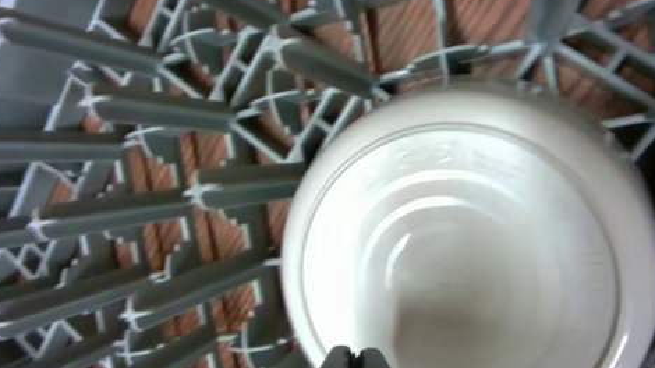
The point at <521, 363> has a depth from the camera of 10.7 centimetres.
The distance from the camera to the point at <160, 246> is 26.9 centimetres.
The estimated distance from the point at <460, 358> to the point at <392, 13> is 15.6 centimetres.
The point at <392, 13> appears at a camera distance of 20.8 centimetres.
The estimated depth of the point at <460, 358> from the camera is 11.1 centimetres.
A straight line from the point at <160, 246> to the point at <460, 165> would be 20.9 centimetres long.
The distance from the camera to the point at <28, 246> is 29.9 centimetres.
